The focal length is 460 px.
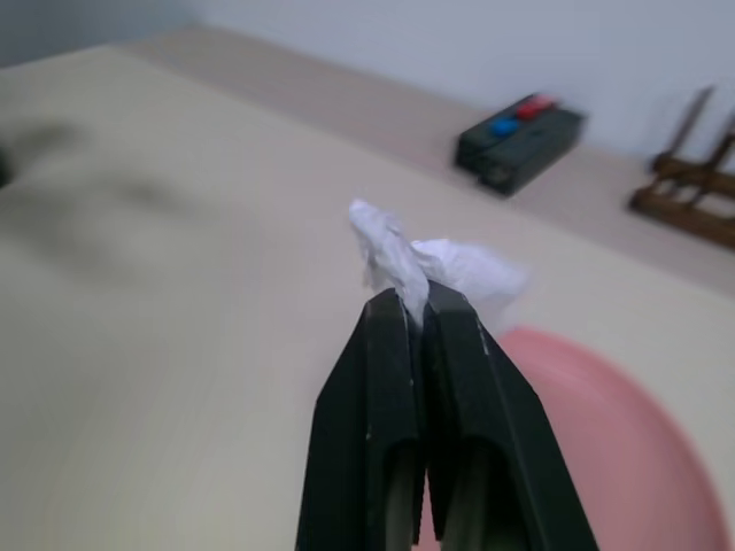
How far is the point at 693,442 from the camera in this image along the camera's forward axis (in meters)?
0.272

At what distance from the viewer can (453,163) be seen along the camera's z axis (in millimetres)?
517

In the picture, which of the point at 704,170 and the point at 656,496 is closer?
the point at 656,496

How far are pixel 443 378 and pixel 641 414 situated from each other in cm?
25.9

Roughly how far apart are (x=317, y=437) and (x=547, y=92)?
585mm

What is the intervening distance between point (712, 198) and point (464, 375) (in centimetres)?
54.0

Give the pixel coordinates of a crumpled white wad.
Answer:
(426,266)

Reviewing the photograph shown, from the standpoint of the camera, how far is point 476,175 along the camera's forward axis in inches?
19.13

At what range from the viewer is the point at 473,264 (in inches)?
4.41

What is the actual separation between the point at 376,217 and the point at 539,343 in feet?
0.765

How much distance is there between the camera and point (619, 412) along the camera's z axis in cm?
26.9

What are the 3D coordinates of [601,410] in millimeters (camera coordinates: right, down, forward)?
(143, 83, 274)

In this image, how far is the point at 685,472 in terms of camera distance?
24.1 cm

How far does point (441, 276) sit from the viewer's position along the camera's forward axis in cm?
10.7

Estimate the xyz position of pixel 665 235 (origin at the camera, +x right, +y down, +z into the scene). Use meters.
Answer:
(0.289, -0.037, 0.435)

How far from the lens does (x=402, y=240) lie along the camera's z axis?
0.101 m

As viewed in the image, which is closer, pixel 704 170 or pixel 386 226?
pixel 386 226
